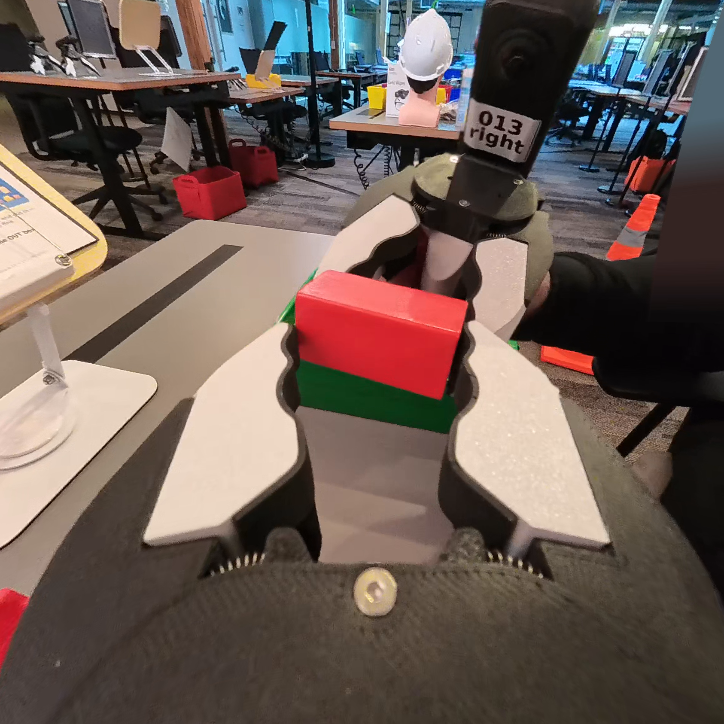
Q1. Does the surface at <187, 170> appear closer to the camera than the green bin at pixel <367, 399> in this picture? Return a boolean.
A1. false

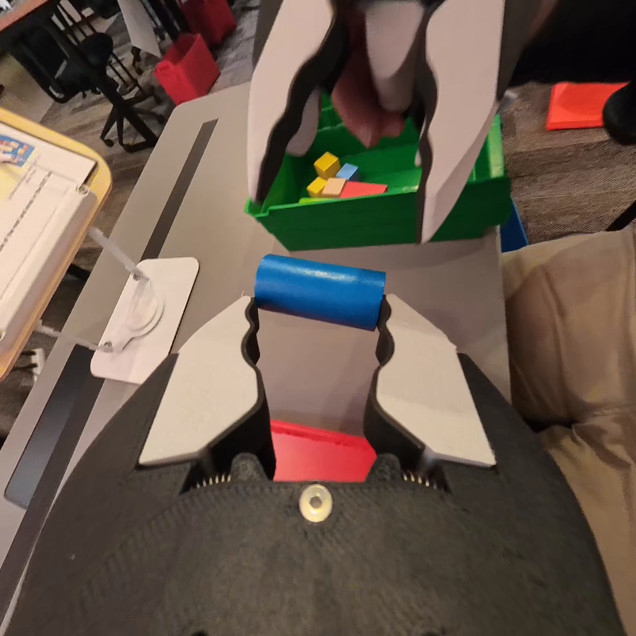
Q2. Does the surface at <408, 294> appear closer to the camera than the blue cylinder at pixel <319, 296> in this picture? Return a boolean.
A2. false

